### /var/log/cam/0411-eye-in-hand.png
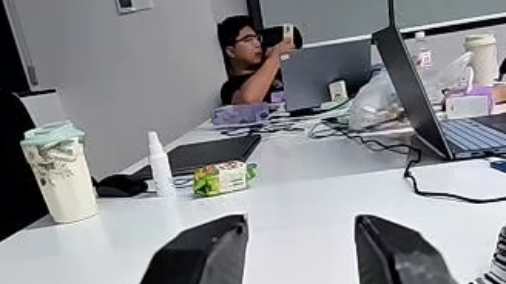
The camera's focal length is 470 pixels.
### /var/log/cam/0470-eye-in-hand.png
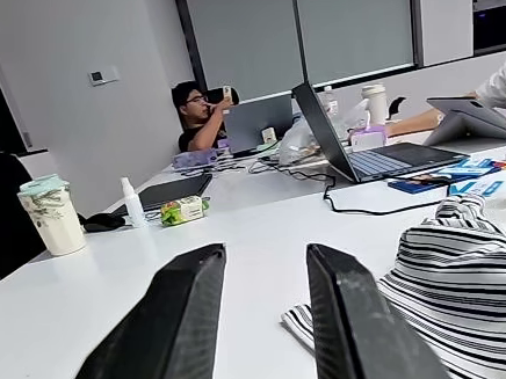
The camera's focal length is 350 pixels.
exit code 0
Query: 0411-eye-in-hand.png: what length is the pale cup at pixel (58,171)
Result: approx. 146 mm
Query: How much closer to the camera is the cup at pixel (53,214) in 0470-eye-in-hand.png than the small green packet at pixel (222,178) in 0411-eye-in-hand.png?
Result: 111 mm
